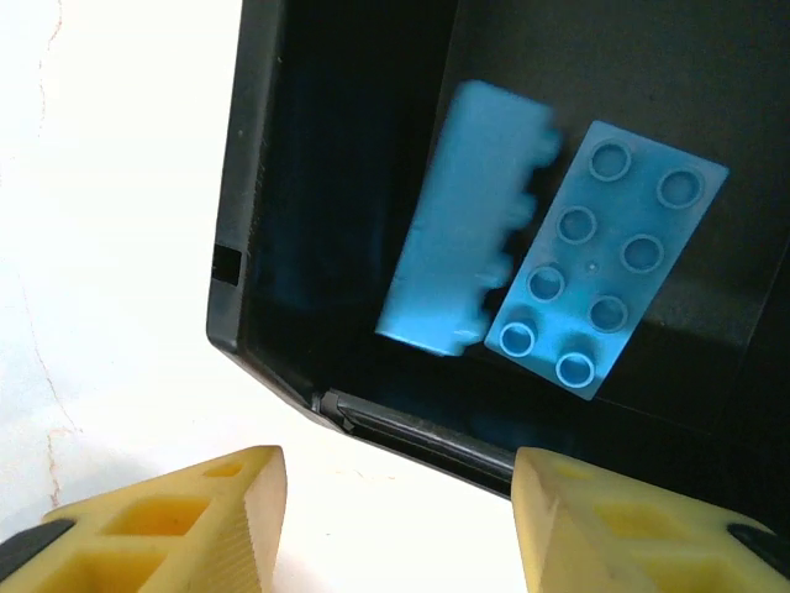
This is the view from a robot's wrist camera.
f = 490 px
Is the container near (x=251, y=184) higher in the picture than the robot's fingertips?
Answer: Yes.
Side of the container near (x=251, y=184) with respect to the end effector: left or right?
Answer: Left, no doubt.
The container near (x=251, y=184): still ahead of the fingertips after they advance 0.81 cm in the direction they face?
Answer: yes
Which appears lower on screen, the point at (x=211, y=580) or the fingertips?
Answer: The point at (x=211, y=580) is lower in the frame.
